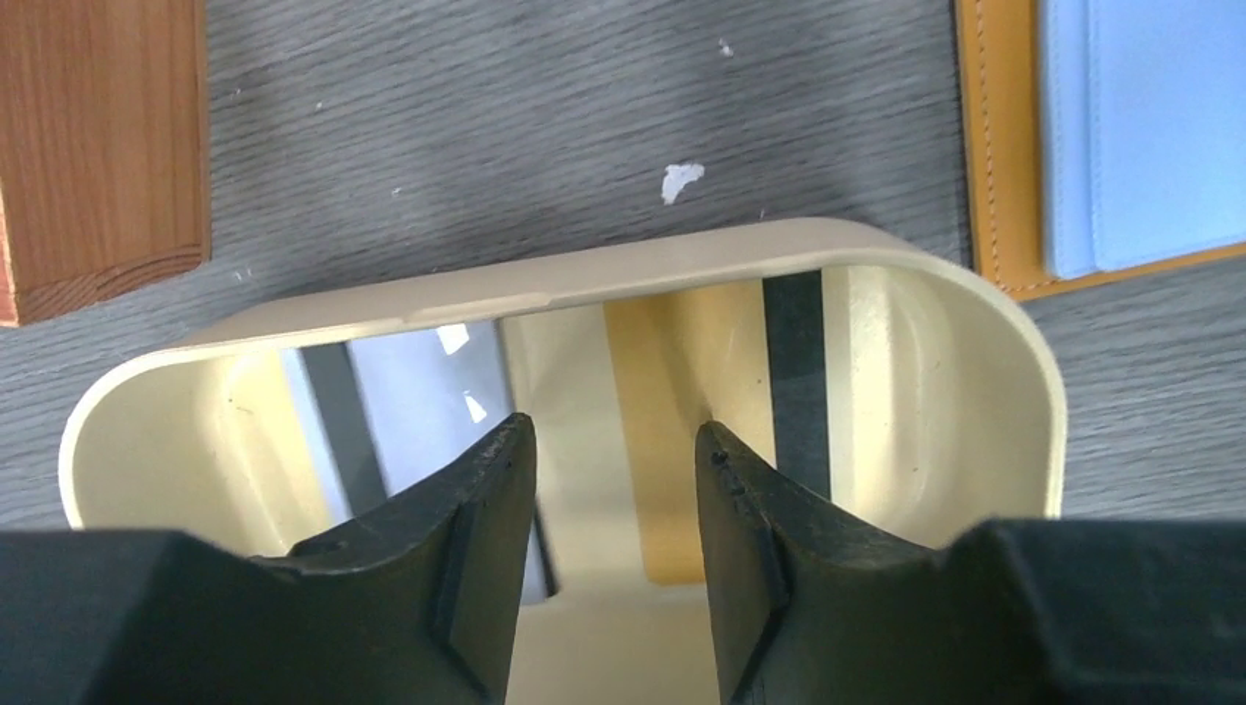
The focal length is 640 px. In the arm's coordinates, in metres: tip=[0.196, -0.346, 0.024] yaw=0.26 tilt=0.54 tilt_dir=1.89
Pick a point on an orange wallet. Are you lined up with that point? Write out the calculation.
Orange wallet: pixel (1023, 278)
Going straight down, the gripper lands at: (612, 426)
Offset right in the picture ≈ 0.089 m
Offset up in the picture ≈ 0.037 m
Picture right, in the arm's axes = (cos(yaw), sin(yaw)) = (cos(0.26), sin(0.26)) = (0.966, 0.257)
Picture up, in the arm's axes = (-sin(yaw), cos(yaw)) = (-0.257, 0.966)
Move = offset right * picture right + offset up * picture up = 0.089 * (0.966, 0.257) + 0.037 * (-0.257, 0.966) = (0.076, 0.059) m
Goal = tip + move = (0.196, -0.346) + (0.076, 0.059) = (0.272, -0.287) m
Length of the move = sqrt(0.076^2 + 0.059^2) = 0.096 m
Lined up (within 0.02 m)? 0.096 >= 0.02, so no
